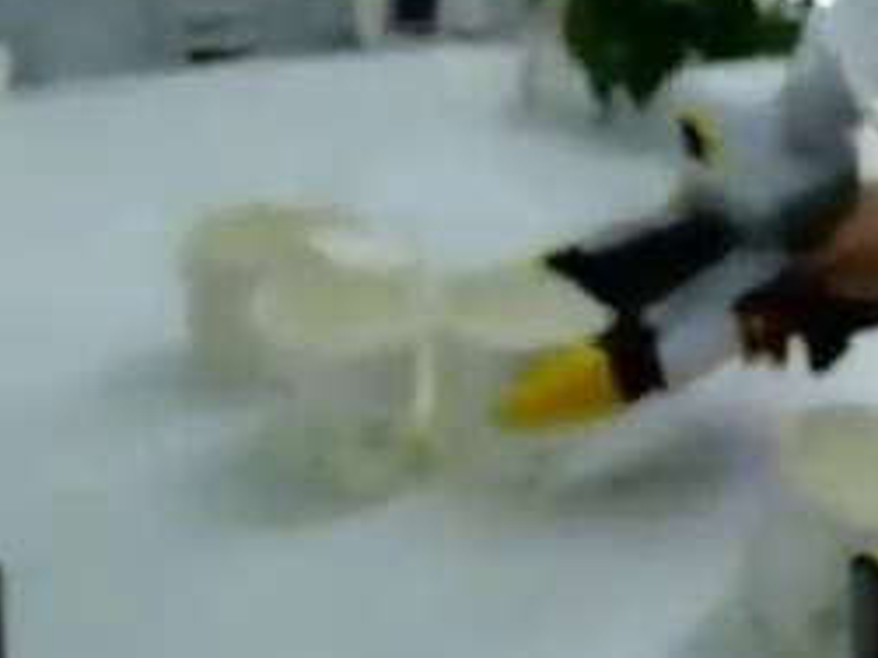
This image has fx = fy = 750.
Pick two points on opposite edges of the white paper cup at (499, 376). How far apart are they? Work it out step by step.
Actual span: about 10.0 cm
Endpoints: (463, 474), (540, 267)
Apparent span = sqrt((540 - 463)^2 + (474 - 267)^2) = 221 px
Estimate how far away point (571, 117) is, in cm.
97.9
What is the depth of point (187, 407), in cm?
36.0
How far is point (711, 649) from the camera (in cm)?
23.9
